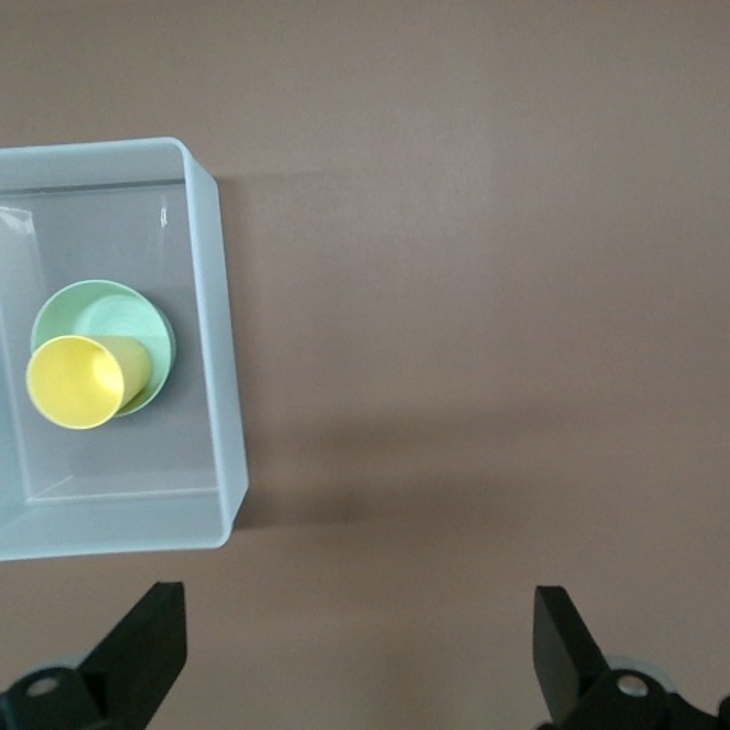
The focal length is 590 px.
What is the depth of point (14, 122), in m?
0.525
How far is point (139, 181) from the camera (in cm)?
53.1
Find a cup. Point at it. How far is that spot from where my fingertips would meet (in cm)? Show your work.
Where the fingertips would meet: pixel (363, 594), depth ≈ 16.4 cm
Cup: pixel (82, 379), depth ≈ 49.6 cm
Forward = object depth − fingertip depth = 49.6 − 16.4 = 33.2 cm
Right of the fingertips ≈ -25.8 cm
Down from the fingertips ≈ -5.6 cm
Total distance = √(forward² + right² + down²) = √(33.2² + (-25.8)² + (-5.6)²) = 42.4 cm
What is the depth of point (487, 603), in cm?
60.1
